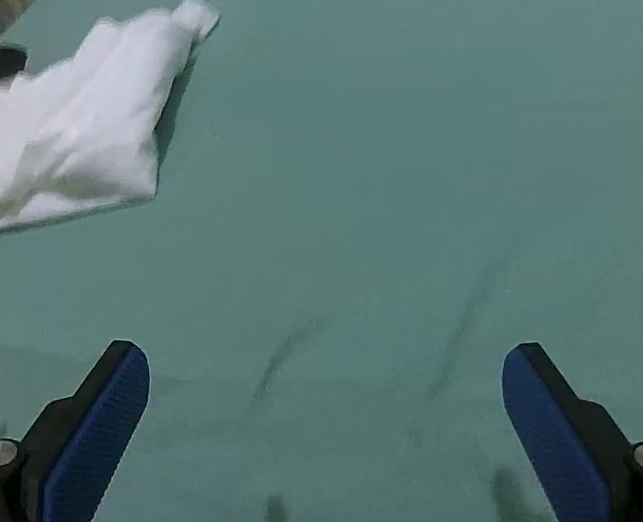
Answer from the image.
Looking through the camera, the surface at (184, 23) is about 42.3 centimetres away.
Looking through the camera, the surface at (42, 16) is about 70.5 centimetres away.
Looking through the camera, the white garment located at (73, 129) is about 33.8 centimetres away.
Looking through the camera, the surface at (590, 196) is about 23.4 centimetres away.
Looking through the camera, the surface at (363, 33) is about 36.6 centimetres away.
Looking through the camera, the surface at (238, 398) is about 24.0 centimetres away.
